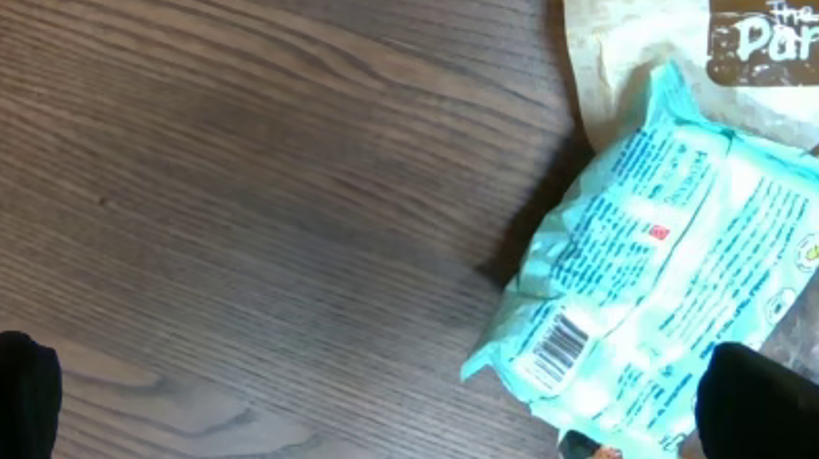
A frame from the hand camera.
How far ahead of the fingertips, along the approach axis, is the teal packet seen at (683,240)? Close to 10.4 cm.
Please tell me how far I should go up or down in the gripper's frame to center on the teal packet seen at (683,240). The gripper should go 5.0 cm down.
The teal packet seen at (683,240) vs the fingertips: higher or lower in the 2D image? The teal packet seen at (683,240) is higher in the 2D image.
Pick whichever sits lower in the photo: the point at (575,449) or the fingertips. The point at (575,449) is lower in the photo.
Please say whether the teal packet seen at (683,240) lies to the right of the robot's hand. yep
